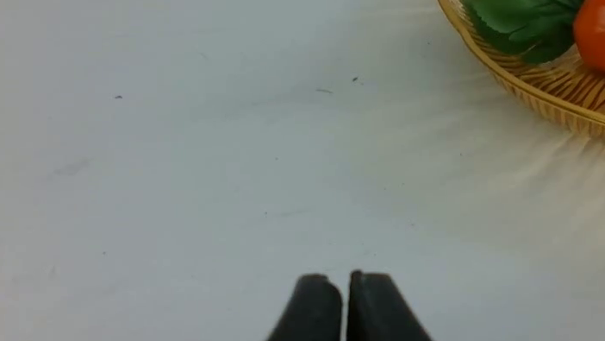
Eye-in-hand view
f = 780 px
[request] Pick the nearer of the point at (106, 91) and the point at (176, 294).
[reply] the point at (176, 294)
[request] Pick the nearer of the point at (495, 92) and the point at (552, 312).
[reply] the point at (552, 312)
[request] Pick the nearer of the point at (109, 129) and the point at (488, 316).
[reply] the point at (488, 316)
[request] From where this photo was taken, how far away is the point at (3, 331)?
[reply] 10.8 in
